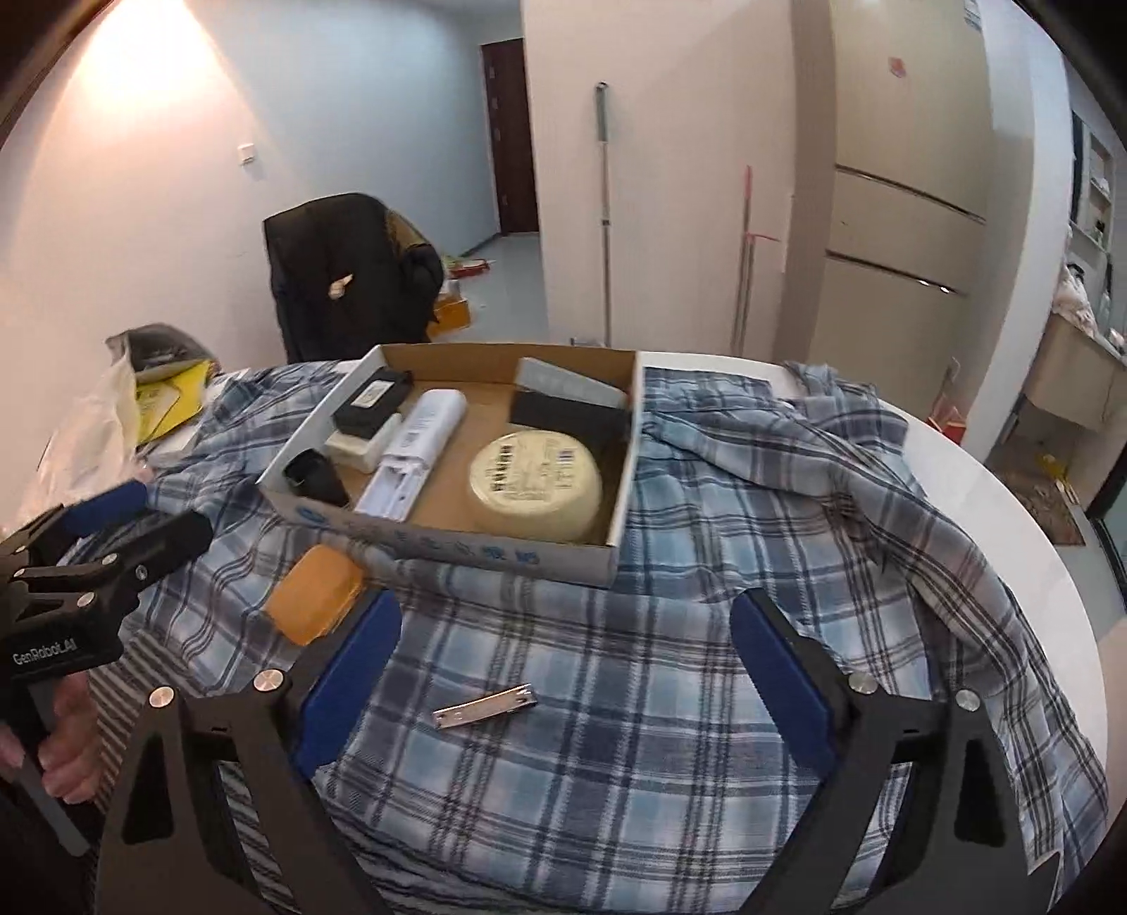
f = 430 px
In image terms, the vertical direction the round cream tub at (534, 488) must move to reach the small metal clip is down.
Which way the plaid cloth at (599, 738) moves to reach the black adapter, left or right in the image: left.
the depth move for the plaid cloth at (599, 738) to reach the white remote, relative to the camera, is farther
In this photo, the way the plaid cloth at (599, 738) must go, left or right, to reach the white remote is left.
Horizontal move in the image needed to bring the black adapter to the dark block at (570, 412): right.
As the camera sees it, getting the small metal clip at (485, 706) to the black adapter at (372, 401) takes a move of 105 mm left, 158 mm up and 124 mm forward.
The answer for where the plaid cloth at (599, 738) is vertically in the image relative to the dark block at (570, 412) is down.
